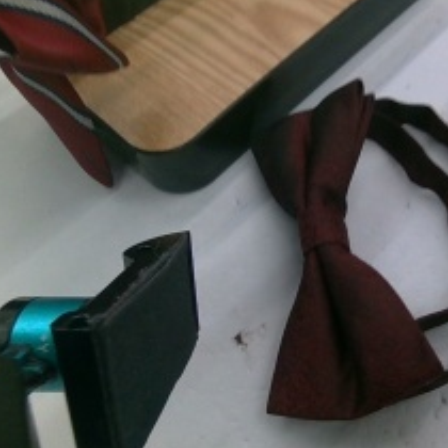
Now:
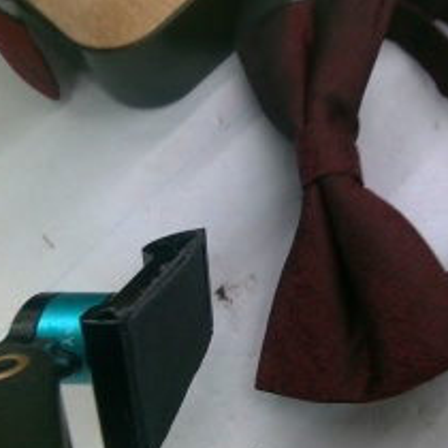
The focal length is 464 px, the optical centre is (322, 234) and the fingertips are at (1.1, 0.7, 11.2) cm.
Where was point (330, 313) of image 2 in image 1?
[325, 350]
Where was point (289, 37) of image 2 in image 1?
[292, 140]
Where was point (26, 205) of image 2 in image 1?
[81, 270]
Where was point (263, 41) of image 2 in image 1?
[272, 143]
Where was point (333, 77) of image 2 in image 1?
[326, 171]
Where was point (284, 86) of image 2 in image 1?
[289, 177]
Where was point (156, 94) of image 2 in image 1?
[187, 182]
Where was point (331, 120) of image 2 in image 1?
[325, 203]
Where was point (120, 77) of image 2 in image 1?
[159, 168]
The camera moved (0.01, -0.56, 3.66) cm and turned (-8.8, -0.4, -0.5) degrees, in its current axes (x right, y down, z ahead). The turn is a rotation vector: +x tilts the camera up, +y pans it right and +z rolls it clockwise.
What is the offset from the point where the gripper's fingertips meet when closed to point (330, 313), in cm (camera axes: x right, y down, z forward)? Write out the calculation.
Match in image 1: (325, 350)
Lens distortion: small
Without the rotation = (325, 350) rotated by (8.8, 0.4, 0.5) degrees = (327, 277)
Shift in y = 277 - 313 = -36 px
Pixels from centre = 277 - 234 = 43 px
Depth = (focal length * move down - pixels from centre * move ahead) / shift = (464 * (-0.56) - 43 * 3.66) / (-36) = (-259.84 - 157.38) / (-36) = -417.22 / (-36) = 11.6 cm
Right of the camera = (x - centre x) * depth / focal length = (330 - 322) * 11.6 / 464 = 0.2 cm
Down from the camera = (y - centre y) * depth / focal length = (313 - 234) * 11.6 / 464 = 2.0 cm
Offset = (right, down, depth) - fingertips = (0.2, 2.0, 11.6) - (1.1, 0.7, 11.2) = (-0.9, 1.3, 0.4) cm
If I closed now, would that point be between the fingertips? maybe
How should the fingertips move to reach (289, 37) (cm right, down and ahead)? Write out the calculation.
Match in image 1: (292, 140)
Lens distortion: small
Without the rotation = (292, 140) rotated by (8.8, 0.4, 0.5) degrees = (295, 63)
Shift in y = 63 - 37 = 26 px
Pixels from centre = 63 - 234 = -171 px
Depth = (focal length * move down - pixels from centre * move ahead) / shift = (464 * (-0.56) - (-171) * 3.66) / 26 = (-259.84 - (-625.86)) / 26 = 366.02 / 26 = 14.1 cm
Right of the camera = (x - centre x) * depth / focal length = (289 - 322) * 14.1 / 464 = -1.0 cm
Down from the camera = (y - centre y) * depth / focal length = (37 - 234) * 14.1 / 464 = -6.0 cm
Offset = (right, down, depth) - fingertips = (-1.0, -6.0, 14.1) - (1.1, 0.7, 11.2) = (-2.1, -6.7, 2.9) cm
If I closed now, would that point be between the fingertips? no
